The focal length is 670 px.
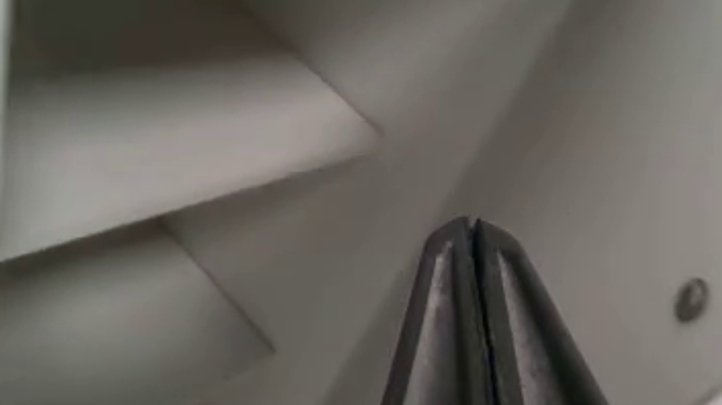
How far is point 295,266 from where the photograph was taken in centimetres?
47.3

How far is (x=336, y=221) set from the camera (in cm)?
43.6

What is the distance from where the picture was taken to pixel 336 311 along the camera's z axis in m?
0.459

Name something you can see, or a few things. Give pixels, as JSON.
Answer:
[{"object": "shelves", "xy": [174, 138]}]

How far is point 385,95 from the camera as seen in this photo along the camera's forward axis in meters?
0.382

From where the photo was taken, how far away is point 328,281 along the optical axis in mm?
455

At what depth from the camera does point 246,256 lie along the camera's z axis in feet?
1.657
